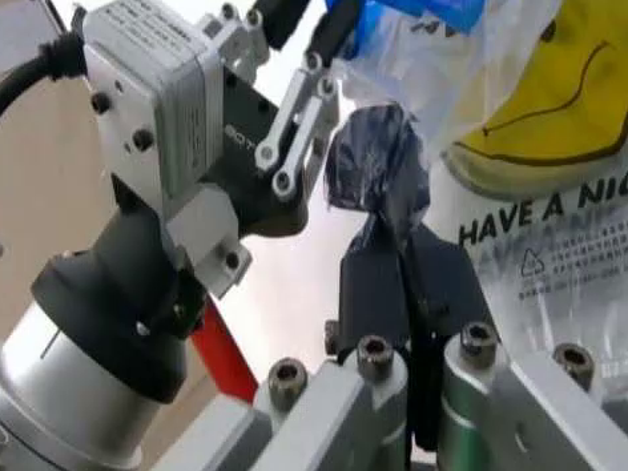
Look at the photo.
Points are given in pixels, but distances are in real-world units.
Input: distance between the spot at pixel 403,357 and the spot at pixel 455,441? A rough figure will do.
Output: approx 18 mm
Input: What is the distance between the camera and the spot at pixel 455,441? A rough figure will do.
Output: It's roughly 93 mm from the lens.
Input: Give the depth of the spot at pixel 60,119 relative to the camera. A rough figure will do.
Output: Around 2002 mm.
Input: How far is the spot at pixel 375,128 from where the picture was taken? A rough figure will do.
Output: 126 mm.
Input: How far does the camera sit from the spot at pixel 406,168? A rough figure will do.
Output: 124 mm from the camera.
Input: Find the depth of the spot at pixel 312,443. A rough figure will do.
Output: Depth: 69 mm.
Input: what is distance of the spot at pixel 232,350 to the camera
A rough figure will do.
Output: 958 mm from the camera.
